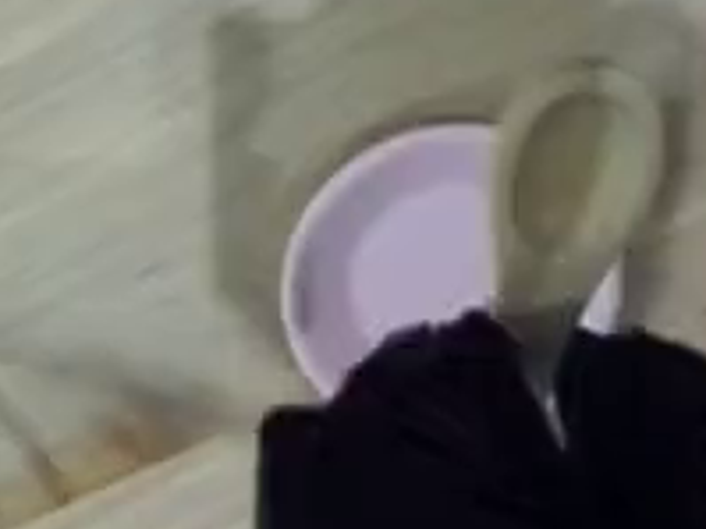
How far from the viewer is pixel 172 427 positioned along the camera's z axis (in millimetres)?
322

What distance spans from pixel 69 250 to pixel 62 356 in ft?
0.092

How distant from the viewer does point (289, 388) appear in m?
0.322

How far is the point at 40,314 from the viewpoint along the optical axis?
308 millimetres

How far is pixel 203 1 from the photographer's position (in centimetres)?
28.7

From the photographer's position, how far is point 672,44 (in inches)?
11.89

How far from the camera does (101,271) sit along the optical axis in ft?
1.003

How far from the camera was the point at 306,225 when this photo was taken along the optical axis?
0.295 meters

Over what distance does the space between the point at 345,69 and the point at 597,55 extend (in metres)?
0.058

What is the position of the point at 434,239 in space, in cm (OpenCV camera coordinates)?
(1.9, -0.6, 30.6)

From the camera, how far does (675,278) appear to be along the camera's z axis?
323mm

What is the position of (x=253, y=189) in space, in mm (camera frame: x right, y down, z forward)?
(-24, -17, 303)

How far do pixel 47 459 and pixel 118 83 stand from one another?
0.324 ft
